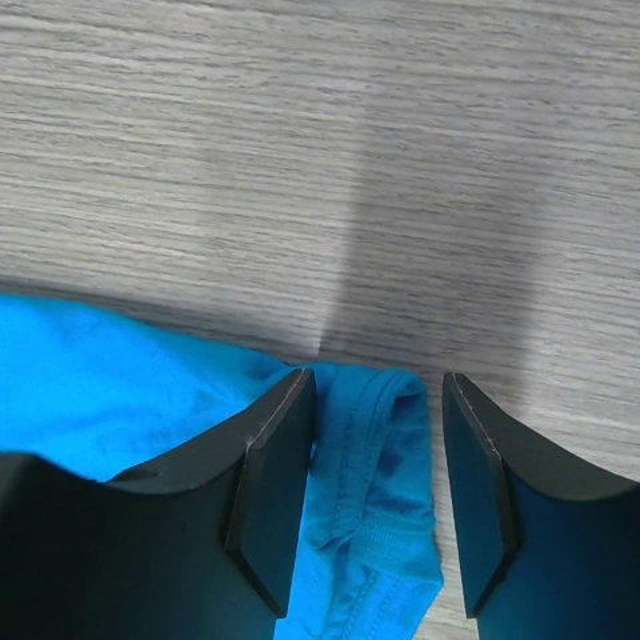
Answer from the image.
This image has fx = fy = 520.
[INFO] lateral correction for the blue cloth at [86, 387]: Left
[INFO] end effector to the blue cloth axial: 0.005 m
